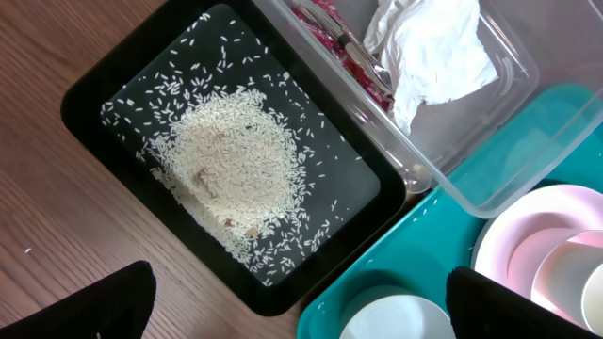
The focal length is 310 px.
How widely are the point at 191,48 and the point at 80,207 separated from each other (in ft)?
0.632

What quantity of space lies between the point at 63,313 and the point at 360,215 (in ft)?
0.942

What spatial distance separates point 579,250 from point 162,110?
0.409 meters

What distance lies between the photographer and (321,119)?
1.025ft

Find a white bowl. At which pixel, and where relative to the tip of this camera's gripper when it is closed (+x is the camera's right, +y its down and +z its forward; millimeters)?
(391, 319), offset (99, 132, 243)

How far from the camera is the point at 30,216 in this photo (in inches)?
11.75

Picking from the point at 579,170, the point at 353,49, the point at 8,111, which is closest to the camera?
the point at 353,49

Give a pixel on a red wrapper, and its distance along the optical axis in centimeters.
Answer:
(350,64), 27.4 centimeters

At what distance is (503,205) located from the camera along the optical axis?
30.6cm

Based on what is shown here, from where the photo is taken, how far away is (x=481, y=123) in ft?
1.067

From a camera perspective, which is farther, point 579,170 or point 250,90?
point 579,170

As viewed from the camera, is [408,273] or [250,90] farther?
[408,273]

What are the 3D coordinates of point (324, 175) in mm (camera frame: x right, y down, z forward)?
(22, 5, 319)

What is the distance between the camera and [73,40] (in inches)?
11.22

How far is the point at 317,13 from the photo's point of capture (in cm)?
28.4

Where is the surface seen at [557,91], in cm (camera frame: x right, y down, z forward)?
(27.7, -8.6, 32.9)

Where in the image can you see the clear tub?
[443,184]

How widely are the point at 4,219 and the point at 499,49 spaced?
53.2cm

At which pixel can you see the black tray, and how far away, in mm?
(85, 94), 271 mm

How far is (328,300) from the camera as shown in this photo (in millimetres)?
333

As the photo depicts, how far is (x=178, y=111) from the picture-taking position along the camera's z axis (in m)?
0.298
